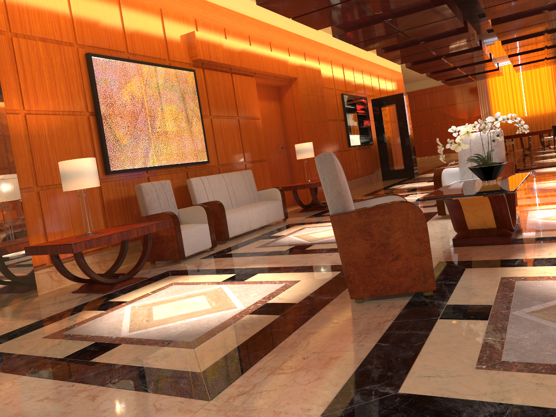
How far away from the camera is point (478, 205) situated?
13.2 feet

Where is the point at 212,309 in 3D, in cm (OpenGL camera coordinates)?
(-46, -84, -337)

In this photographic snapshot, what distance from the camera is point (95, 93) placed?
18.7 feet

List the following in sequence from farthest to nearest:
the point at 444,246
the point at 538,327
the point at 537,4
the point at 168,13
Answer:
1. the point at 537,4
2. the point at 168,13
3. the point at 444,246
4. the point at 538,327

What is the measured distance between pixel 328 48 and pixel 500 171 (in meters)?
8.99

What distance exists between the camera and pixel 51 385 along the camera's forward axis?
2.44 m

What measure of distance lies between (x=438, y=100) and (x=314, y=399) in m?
24.7

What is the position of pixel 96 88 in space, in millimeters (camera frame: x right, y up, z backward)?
(-2158, 1194, -5718)

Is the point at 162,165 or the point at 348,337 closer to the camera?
the point at 348,337

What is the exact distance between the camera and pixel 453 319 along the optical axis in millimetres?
2500

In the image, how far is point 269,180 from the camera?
29.9 ft

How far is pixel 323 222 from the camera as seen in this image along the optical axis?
7132 millimetres

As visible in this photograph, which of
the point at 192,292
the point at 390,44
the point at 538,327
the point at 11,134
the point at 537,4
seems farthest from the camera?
the point at 390,44

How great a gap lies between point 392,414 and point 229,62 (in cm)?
715

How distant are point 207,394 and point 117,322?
5.21 feet

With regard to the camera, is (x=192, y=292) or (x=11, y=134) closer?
(x=192, y=292)

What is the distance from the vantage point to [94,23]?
5.87 meters

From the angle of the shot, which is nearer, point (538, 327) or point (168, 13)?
point (538, 327)

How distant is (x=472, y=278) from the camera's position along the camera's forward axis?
3.17m

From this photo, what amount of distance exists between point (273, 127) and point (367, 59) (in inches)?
260

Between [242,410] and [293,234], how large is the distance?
176 inches

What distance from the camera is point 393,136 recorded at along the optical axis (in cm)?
1689

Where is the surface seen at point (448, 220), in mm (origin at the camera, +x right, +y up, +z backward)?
(1982, -365, -5585)
